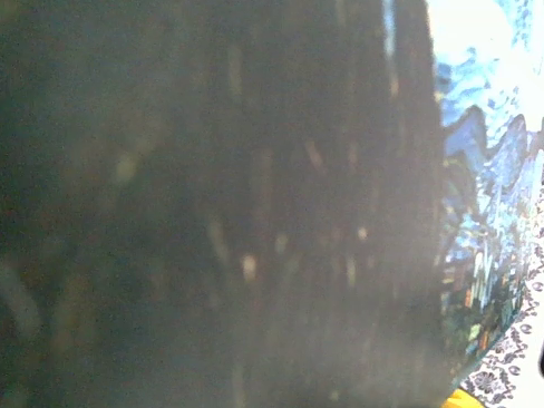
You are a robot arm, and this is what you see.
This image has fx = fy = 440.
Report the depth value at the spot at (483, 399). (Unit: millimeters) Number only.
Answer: 602
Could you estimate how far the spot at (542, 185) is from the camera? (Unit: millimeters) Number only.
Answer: 583
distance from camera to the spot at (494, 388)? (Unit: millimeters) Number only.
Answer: 595
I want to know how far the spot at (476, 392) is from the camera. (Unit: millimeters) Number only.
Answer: 606
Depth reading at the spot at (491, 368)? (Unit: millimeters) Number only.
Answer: 599
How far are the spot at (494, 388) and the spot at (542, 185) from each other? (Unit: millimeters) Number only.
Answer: 284
